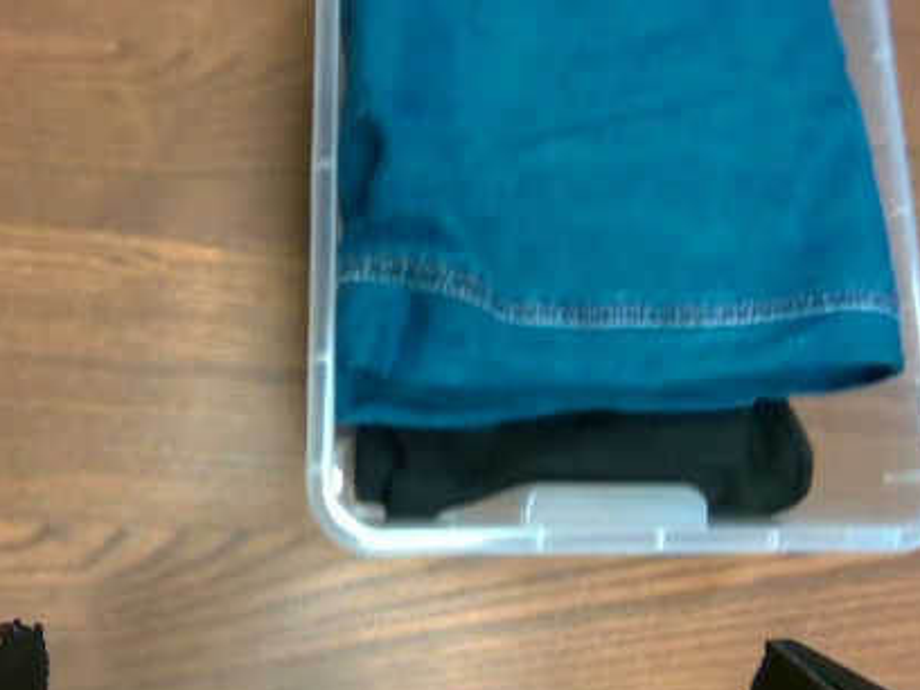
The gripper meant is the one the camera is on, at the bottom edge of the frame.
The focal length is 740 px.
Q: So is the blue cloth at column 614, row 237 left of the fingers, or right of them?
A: right
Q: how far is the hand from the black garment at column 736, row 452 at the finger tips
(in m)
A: 0.32 meters
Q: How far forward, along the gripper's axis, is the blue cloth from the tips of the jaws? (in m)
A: 0.25 meters
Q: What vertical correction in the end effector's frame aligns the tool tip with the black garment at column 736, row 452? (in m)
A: down 0.11 meters
